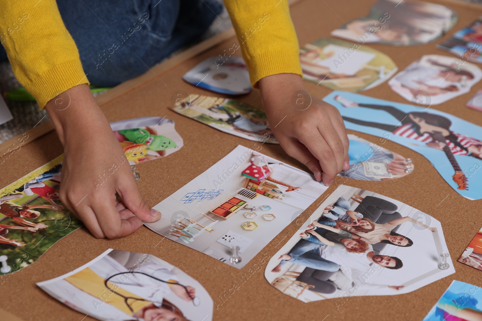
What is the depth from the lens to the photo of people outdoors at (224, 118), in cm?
77.7
